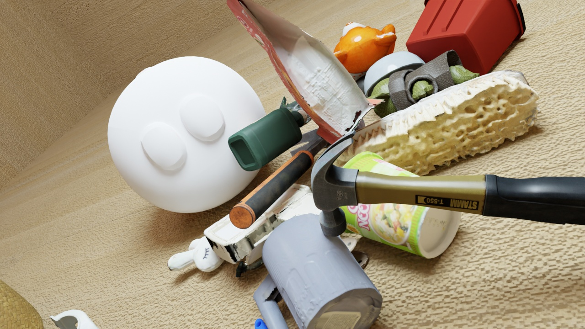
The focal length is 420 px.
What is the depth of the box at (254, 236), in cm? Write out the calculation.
Edge pixels: (216, 253), (311, 190)
True size parallel to the image plane ≈ 14.5 cm
Size in the image = √((311 - 216)² + (253 - 190)²) = 114 px
Distance = focal length × true size / size in the image = 420 × 14.5 / 114 = 53.4 cm
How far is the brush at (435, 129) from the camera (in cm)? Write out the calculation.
Edge pixels: (336, 165), (535, 91)
True size parallel to the image plane ≈ 26.4 cm
Size in the image = √((535 - 336)² + (165 - 91)²) = 212 px
Distance = focal length × true size / size in the image = 420 × 26.4 / 212 = 52.3 cm
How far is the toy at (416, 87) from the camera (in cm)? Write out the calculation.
Edge pixels: (376, 114), (473, 72)
True size parallel to the image plane ≈ 15.6 cm
Size in the image = √((473 - 376)² + (114 - 72)²) = 106 px
Distance = focal length × true size / size in the image = 420 × 15.6 / 106 = 61.8 cm
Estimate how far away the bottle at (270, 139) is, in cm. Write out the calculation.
Edge pixels: (235, 158), (303, 118)
True size parallel to the image plane ≈ 12.1 cm
Size in the image = √((303 - 235)² + (158 - 118)²) = 79 px
Distance = focal length × true size / size in the image = 420 × 12.1 / 79 = 64.3 cm
